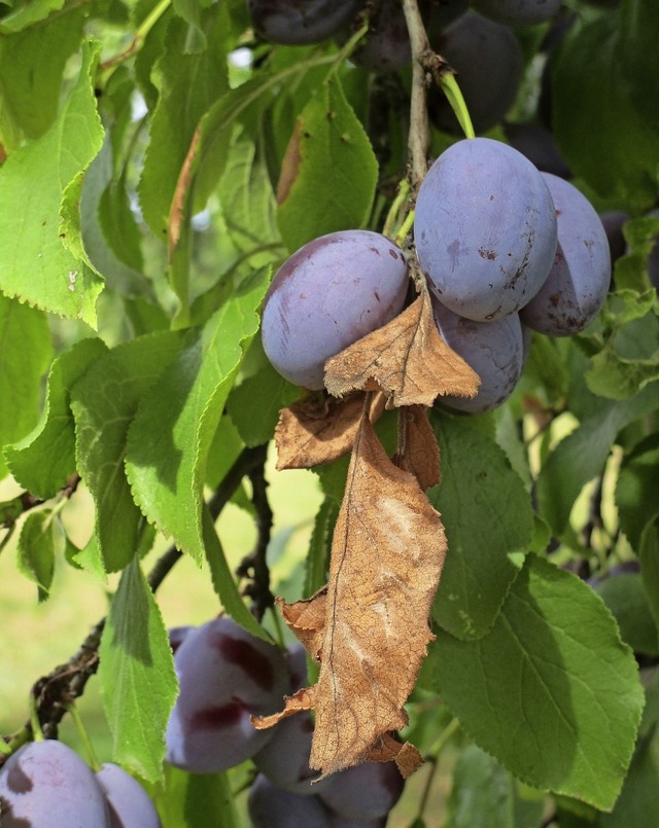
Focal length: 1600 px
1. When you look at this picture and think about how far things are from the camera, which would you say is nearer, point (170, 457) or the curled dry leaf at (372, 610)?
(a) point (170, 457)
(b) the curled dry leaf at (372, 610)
b
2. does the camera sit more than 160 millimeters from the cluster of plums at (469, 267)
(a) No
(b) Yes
b
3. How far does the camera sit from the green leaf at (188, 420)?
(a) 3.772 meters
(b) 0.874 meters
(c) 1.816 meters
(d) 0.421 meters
d
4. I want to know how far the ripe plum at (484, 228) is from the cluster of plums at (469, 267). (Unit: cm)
1.0 centimeters
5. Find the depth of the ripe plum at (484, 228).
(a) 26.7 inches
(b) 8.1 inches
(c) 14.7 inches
c
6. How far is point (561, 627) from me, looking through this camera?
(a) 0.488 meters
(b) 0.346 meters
a
